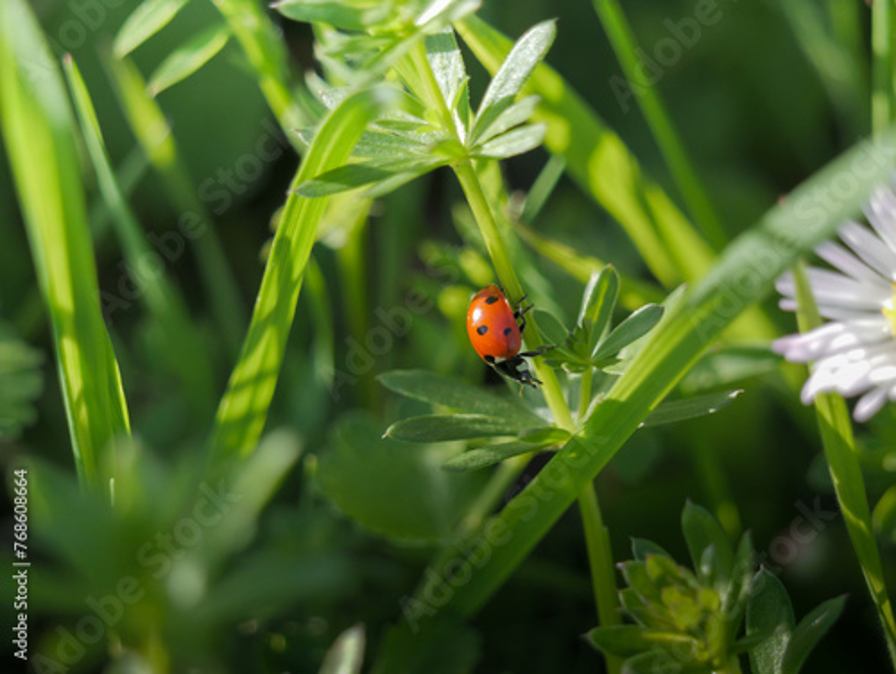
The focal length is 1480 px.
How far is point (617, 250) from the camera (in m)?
0.17
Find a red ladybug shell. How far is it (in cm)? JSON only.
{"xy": [493, 325], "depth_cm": 12.2}
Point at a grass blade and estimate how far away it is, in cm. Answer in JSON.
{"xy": [284, 285], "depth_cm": 11.9}
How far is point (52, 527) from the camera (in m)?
0.10
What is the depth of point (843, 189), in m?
0.10
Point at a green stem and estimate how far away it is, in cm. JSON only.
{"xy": [511, 287], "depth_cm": 11.7}
